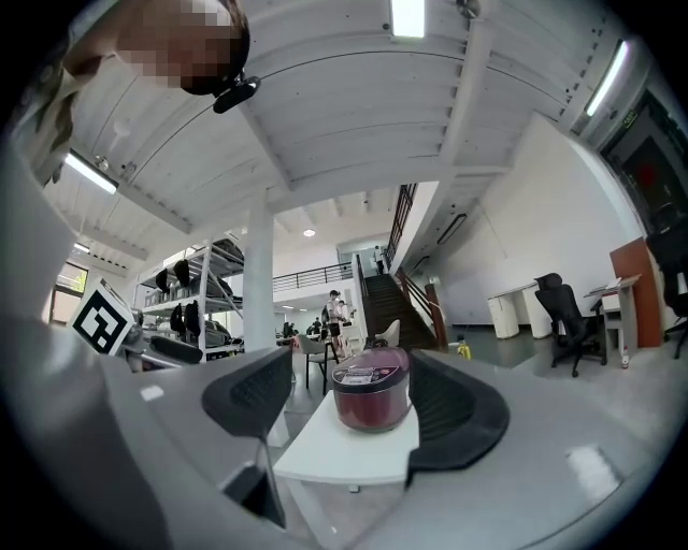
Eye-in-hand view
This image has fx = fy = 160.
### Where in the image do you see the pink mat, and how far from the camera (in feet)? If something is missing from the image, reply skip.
skip

